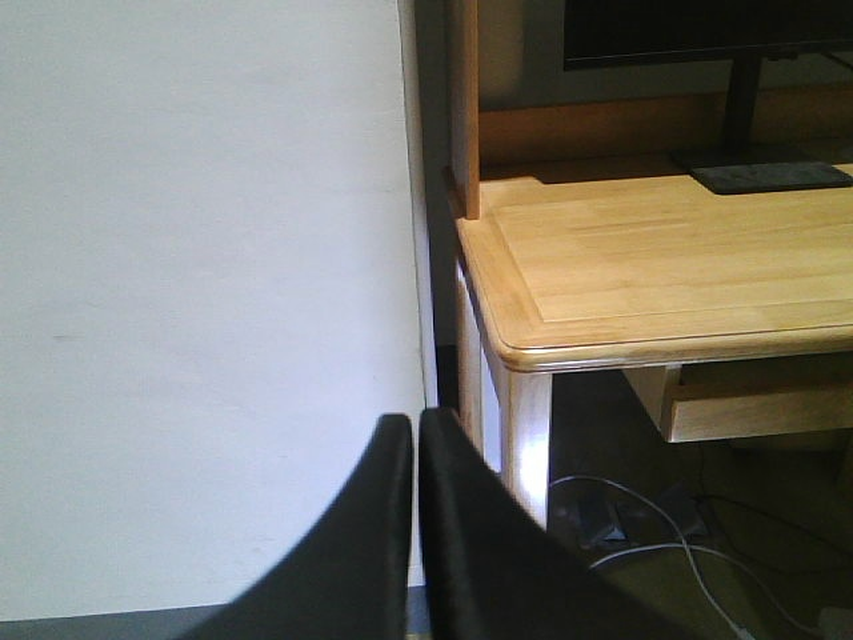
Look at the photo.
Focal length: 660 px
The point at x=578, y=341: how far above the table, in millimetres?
0 mm

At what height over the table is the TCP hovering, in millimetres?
215 mm

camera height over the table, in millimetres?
297 mm

